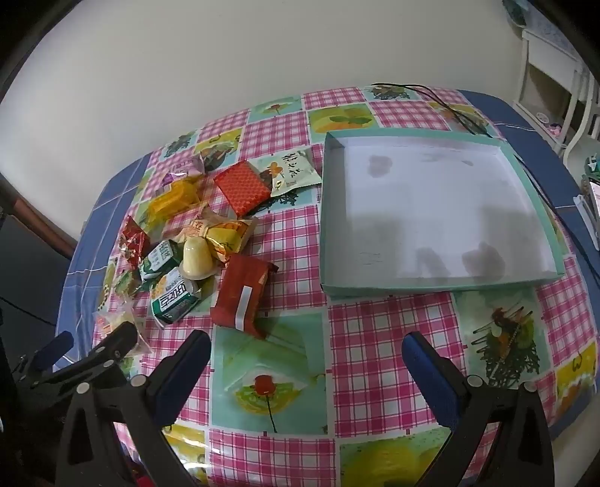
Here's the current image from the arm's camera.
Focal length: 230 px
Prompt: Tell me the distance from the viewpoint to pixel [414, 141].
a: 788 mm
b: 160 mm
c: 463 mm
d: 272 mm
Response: d: 272 mm

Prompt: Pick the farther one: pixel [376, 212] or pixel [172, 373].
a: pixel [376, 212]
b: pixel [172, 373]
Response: a: pixel [376, 212]

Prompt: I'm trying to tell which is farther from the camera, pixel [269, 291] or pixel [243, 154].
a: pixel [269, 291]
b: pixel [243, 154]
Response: b: pixel [243, 154]

